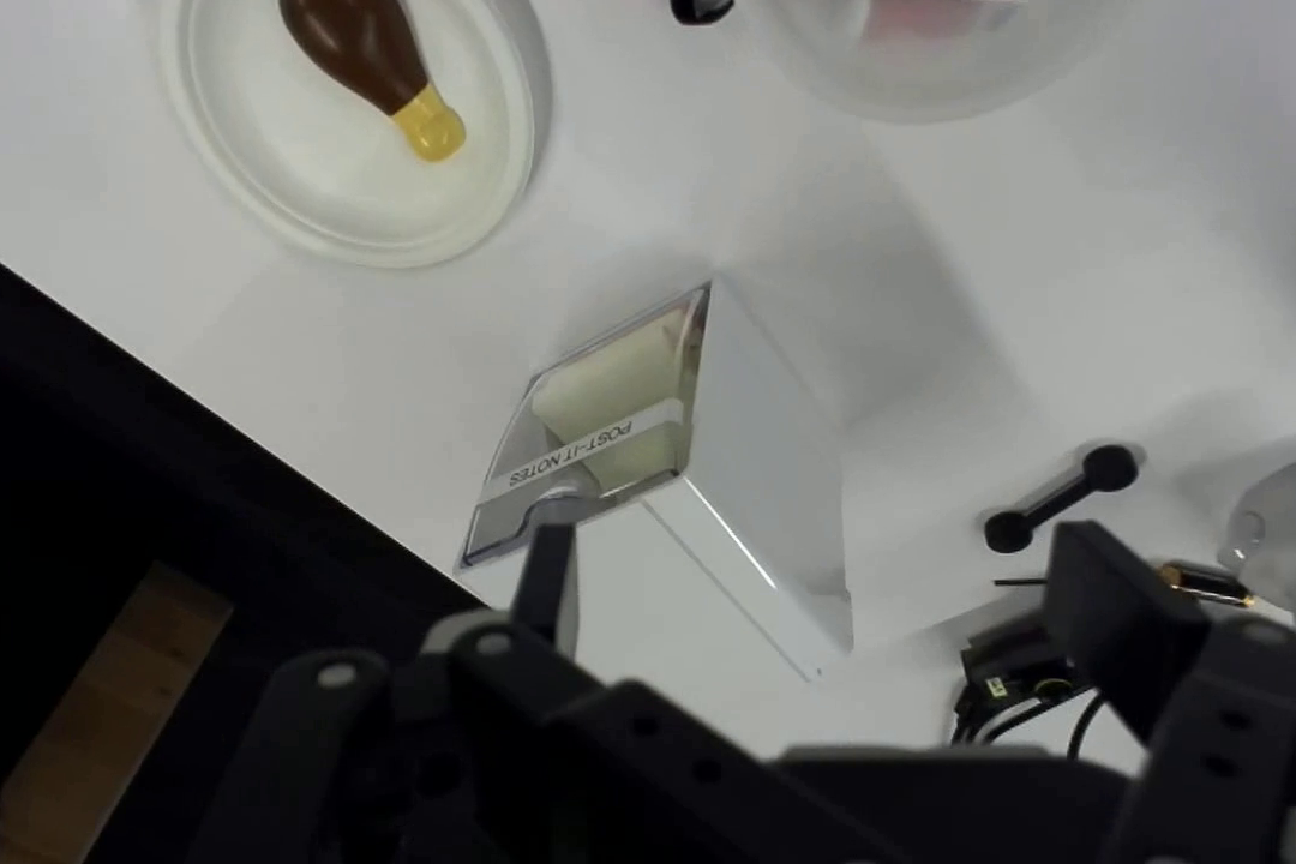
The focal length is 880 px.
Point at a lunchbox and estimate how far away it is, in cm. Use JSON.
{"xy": [922, 73], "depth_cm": 27.5}
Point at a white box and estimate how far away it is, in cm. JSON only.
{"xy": [703, 528], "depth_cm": 31.7}
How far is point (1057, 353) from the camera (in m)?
0.409
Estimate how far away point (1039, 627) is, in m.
0.524
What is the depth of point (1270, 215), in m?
0.353
